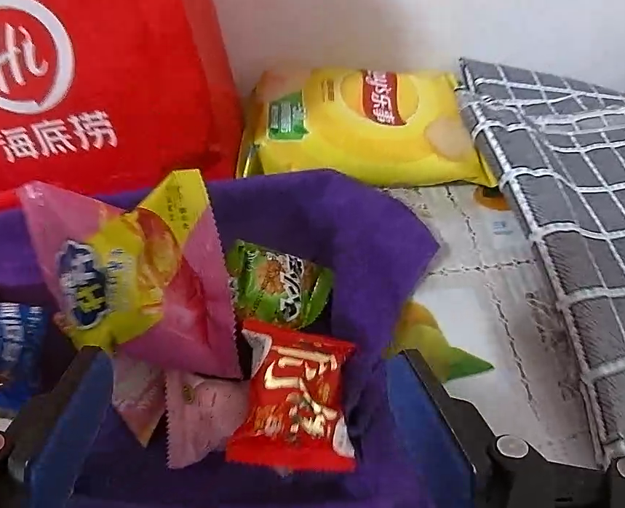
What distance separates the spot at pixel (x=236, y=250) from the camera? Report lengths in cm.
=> Roughly 22.8 centimetres.
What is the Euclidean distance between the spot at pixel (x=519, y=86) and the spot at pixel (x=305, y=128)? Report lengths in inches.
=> Roughly 8.1 inches.
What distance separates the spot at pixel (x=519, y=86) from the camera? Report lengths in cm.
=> Roughly 34.9 centimetres.
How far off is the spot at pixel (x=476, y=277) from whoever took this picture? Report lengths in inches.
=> Roughly 10.7 inches.
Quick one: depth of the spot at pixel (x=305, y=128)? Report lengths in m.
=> Roughly 0.300 metres.
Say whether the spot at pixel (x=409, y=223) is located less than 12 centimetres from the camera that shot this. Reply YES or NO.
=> NO.
